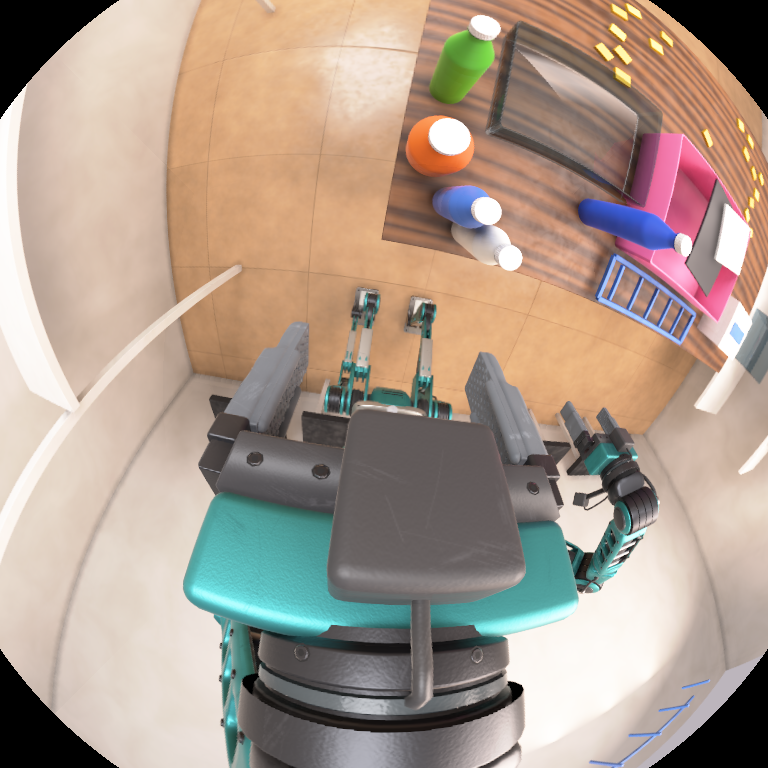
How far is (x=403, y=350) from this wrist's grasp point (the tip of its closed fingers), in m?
1.44

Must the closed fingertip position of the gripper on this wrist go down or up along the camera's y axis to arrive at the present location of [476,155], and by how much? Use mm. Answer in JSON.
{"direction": "up", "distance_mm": 439}

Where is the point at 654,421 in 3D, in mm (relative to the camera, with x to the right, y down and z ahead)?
(2778, 385, 1919)

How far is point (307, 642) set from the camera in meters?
0.04

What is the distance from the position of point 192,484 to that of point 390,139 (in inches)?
73.49

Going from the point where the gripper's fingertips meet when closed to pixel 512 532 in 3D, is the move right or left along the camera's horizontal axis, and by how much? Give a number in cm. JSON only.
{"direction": "right", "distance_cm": 1.6}

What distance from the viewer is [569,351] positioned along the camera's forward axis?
1523mm

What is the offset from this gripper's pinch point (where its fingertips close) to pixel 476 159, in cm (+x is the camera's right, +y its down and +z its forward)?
(18.0, -43.2, 25.7)

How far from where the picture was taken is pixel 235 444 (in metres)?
0.07

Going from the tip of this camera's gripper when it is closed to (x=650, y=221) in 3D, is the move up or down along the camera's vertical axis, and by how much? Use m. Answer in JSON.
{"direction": "up", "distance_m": 0.252}

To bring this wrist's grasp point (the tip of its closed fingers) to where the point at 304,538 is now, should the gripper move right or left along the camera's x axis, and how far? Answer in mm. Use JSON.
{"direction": "left", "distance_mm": 22}

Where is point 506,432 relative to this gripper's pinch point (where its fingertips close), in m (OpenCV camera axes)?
(0.045, 0.035, -0.052)

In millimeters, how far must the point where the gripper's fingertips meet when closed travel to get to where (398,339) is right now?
1405

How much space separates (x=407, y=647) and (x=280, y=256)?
1.49 metres

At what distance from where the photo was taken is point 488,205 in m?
0.26

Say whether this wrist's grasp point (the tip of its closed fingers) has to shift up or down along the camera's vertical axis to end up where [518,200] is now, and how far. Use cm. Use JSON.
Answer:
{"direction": "up", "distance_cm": 37.2}

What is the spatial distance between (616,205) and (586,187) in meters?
0.12

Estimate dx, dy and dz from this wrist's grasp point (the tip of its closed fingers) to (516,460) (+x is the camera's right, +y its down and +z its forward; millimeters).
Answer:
(45, 44, -62)

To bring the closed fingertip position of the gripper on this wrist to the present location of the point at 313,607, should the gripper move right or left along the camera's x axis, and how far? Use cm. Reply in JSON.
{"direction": "left", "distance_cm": 1.8}

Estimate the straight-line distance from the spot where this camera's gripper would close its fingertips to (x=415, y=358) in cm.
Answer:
147.5
